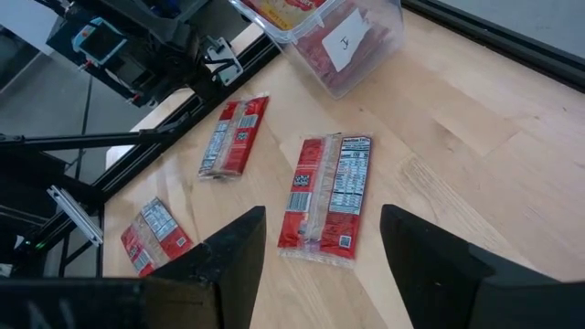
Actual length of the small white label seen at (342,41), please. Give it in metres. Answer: 0.064m
